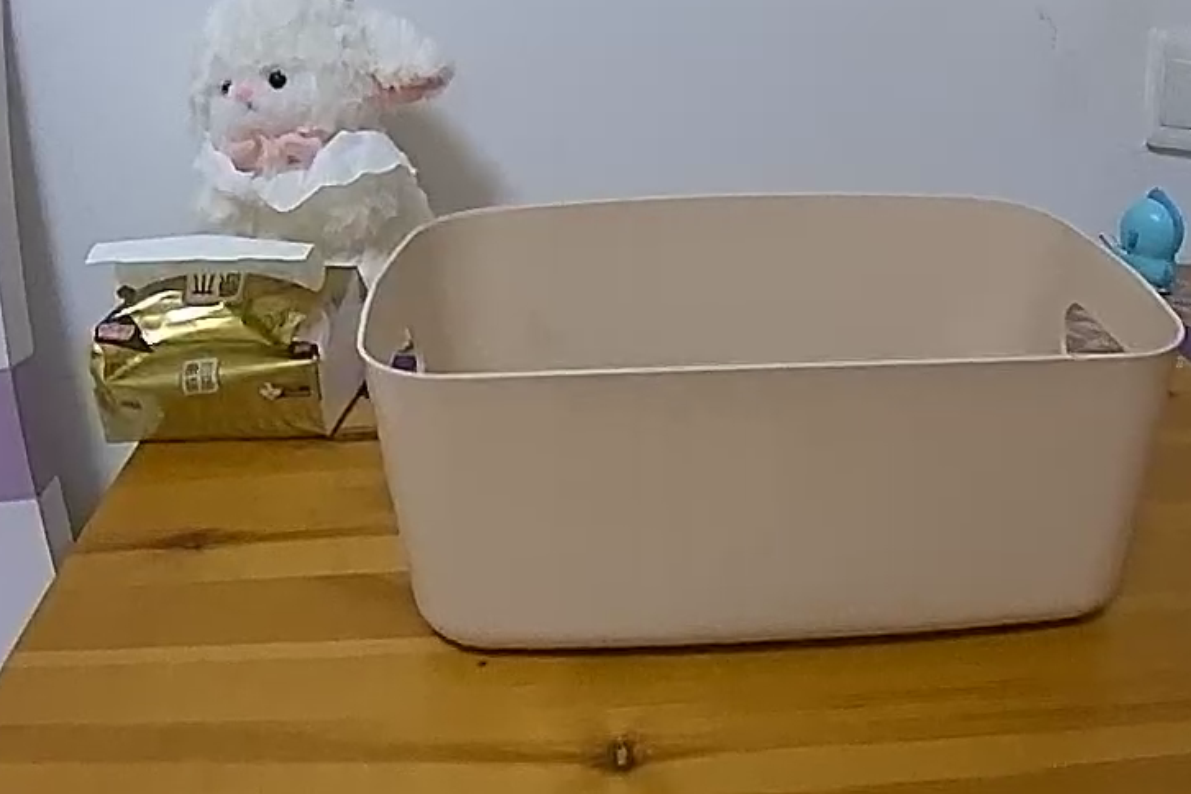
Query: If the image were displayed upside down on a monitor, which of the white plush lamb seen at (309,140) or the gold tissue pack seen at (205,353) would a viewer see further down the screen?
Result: the white plush lamb
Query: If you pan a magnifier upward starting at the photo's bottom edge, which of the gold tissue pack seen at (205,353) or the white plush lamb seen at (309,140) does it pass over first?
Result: the gold tissue pack
